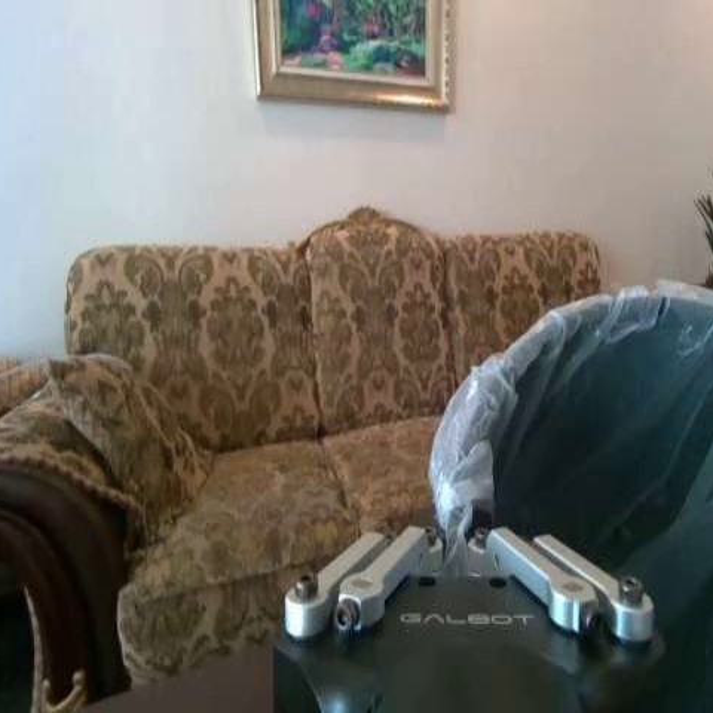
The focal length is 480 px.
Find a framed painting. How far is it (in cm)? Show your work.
Pixel: (323, 51)
Edges: (257, 55), (449, 55)
Size in pixels = 449 - 257 = 192 px
Real size ≈ 78.8 cm
Depth = focal length * real size / size in pixels = 480 * 78.8 / 192 = 197.0 cm
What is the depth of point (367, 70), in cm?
198.2
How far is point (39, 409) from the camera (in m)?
1.151
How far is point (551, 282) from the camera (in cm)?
203.5
